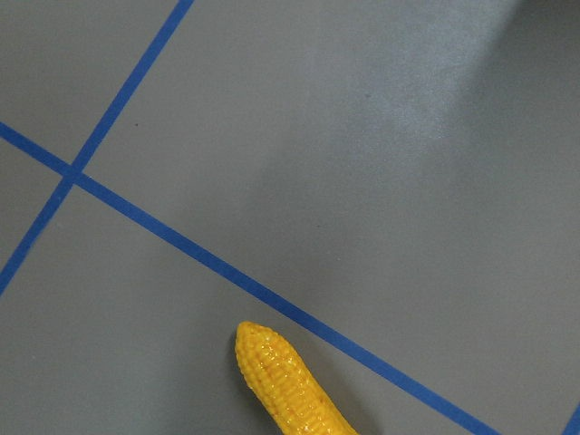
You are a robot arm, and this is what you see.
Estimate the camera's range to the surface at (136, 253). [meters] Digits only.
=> 0.302
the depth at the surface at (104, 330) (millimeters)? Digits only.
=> 299
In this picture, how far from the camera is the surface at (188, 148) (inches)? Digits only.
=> 12.0
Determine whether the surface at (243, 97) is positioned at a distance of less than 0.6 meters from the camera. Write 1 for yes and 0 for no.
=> 1
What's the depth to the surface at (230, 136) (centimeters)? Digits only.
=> 30.4
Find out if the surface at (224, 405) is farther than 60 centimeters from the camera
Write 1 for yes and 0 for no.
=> 0
